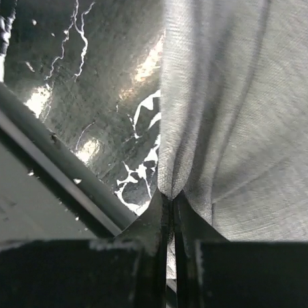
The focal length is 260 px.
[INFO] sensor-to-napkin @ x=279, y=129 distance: 5 in
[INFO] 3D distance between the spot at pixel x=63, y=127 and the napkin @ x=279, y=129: 5 in
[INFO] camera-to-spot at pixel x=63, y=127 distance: 7 in
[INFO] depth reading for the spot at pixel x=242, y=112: 5 in
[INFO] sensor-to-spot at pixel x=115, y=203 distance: 7 in
